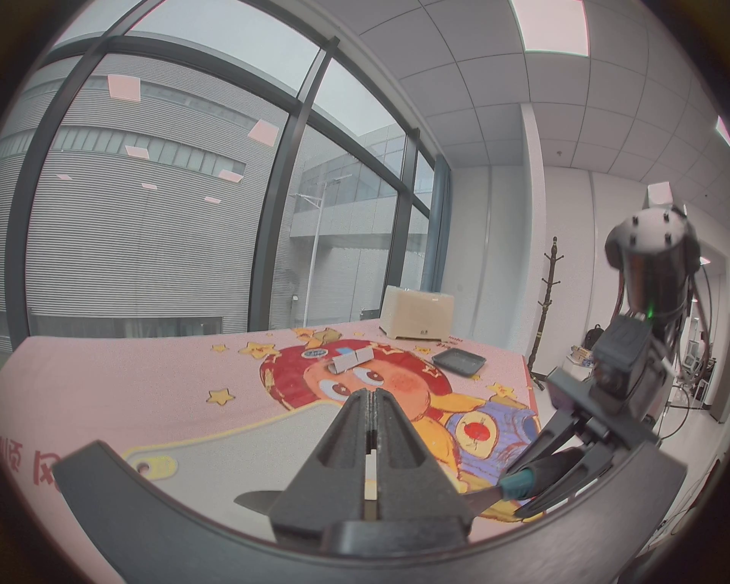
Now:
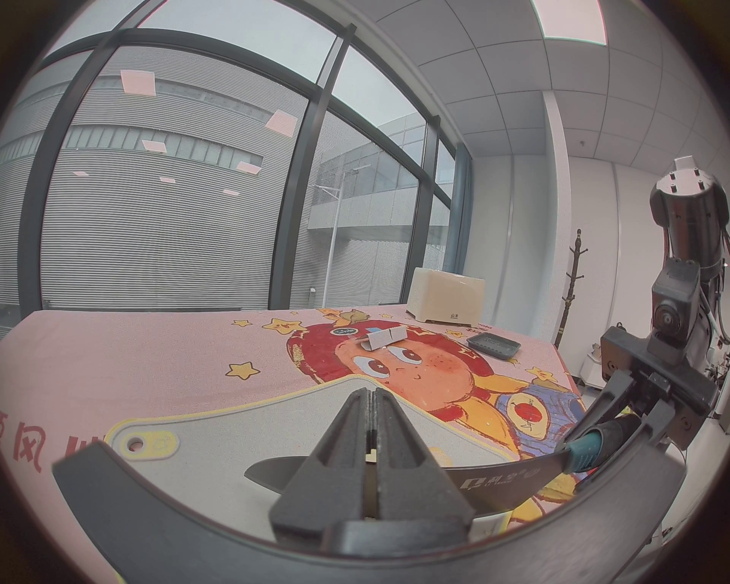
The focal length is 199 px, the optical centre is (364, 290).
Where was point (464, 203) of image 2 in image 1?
[442, 213]
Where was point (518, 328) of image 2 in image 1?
[494, 335]
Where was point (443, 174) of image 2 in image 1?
[423, 183]
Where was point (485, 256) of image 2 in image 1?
[464, 265]
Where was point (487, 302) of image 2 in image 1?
[467, 309]
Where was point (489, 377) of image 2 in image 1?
[446, 396]
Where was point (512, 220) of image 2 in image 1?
[490, 229]
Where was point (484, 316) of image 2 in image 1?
[462, 322]
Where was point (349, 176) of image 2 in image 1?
[331, 185]
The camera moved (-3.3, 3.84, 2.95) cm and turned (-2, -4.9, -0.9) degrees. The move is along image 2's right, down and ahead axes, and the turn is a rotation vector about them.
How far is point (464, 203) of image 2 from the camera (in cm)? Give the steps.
Match in image 1: (442, 213)
Lens distortion: too large to triangulate
Depth ≈ 248.7 cm
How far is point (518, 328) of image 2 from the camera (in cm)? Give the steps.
Match in image 1: (494, 335)
Lens distortion: too large to triangulate
Depth ≈ 216.0 cm
